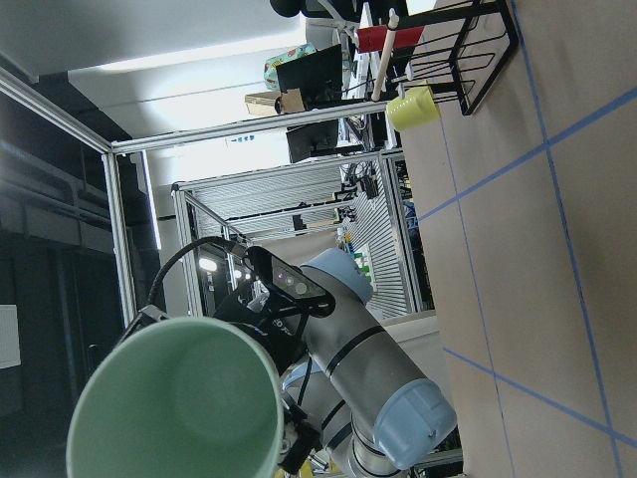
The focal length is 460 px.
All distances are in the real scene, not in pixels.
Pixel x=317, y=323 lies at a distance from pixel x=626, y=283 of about 372 millimeters.
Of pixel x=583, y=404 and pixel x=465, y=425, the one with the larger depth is pixel x=465, y=425.
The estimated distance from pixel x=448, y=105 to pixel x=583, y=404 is 639 millimeters.
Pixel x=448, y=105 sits 1004 millimeters from the camera.
